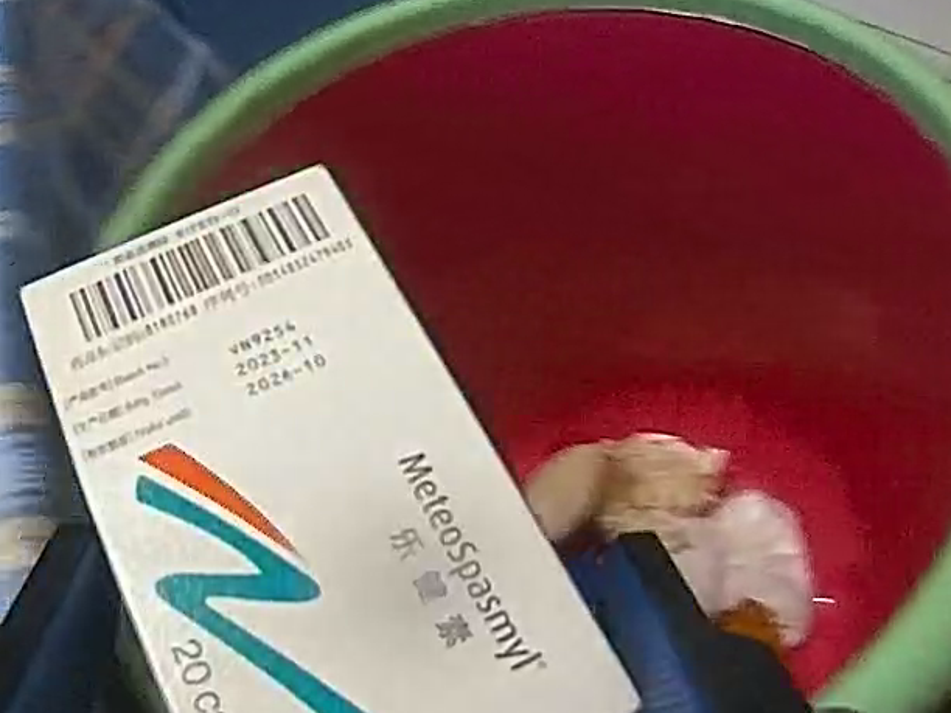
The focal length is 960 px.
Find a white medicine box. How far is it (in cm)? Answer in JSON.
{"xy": [325, 516], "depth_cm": 11.0}
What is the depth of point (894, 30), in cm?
90.5
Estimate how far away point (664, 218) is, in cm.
31.9
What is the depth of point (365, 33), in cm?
28.7
